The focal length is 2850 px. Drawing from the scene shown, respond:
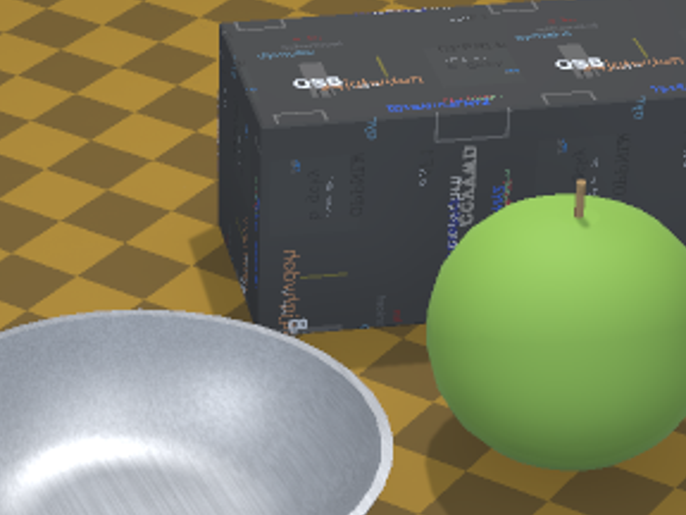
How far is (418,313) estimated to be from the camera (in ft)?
2.784

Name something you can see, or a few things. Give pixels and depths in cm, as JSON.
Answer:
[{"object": "bowl", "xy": [136, 461], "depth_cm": 77.6}, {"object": "box", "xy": [551, 103], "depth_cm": 82.4}]

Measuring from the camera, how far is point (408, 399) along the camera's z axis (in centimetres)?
81.5

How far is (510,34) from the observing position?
2.835 ft

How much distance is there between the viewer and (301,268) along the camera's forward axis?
32.78 inches

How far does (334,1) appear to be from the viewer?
1.052 meters

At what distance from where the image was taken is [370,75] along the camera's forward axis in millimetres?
838
